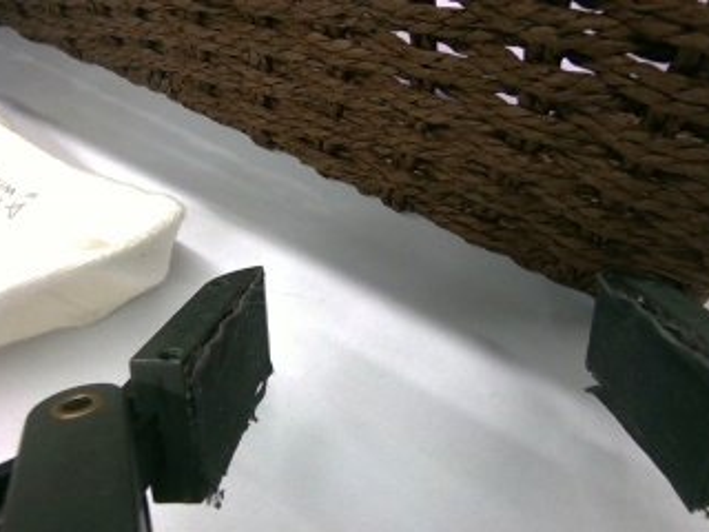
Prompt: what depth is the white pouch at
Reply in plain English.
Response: The depth of the white pouch is 13.2 centimeters.

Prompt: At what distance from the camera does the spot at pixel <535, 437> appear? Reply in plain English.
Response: The distance from the camera to the spot at pixel <535, 437> is 11.0 centimeters.

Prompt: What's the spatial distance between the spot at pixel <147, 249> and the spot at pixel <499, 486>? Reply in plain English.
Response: The distance of the spot at pixel <147, 249> from the spot at pixel <499, 486> is about 9.6 centimeters.

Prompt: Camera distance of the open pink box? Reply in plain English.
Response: I don't see any open pink box in this image.

